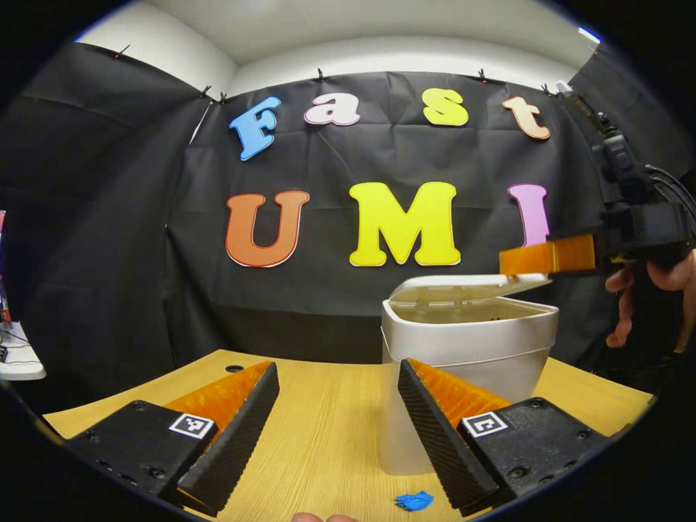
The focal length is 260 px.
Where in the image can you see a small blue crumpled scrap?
(414,500)

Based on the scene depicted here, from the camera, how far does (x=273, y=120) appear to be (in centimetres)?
83.3

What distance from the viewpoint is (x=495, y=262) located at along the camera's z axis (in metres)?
0.71

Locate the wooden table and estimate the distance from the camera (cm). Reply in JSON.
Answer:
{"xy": [315, 443], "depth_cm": 29.8}

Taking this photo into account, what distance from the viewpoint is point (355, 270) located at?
73.8 cm

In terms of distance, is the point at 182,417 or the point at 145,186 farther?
the point at 145,186

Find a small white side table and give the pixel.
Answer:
(24, 370)

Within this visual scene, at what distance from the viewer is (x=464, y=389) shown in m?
0.10

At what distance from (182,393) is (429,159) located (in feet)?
3.32

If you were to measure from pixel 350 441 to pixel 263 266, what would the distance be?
61.4 centimetres

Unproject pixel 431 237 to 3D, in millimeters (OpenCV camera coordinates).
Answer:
(252, -82, 728)

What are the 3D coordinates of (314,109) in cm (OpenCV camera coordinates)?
(-12.6, -67.4, 81.4)

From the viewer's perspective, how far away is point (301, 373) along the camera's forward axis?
602 mm

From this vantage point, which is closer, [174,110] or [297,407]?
[297,407]

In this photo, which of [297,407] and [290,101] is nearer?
[297,407]

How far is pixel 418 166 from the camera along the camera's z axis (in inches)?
29.51

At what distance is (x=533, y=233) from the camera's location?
0.66 metres

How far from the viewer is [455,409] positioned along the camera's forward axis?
8.7 centimetres

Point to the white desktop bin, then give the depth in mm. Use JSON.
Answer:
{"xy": [465, 349], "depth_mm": 190}

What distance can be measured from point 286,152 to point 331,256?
46.4 centimetres

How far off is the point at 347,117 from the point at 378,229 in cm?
51.1
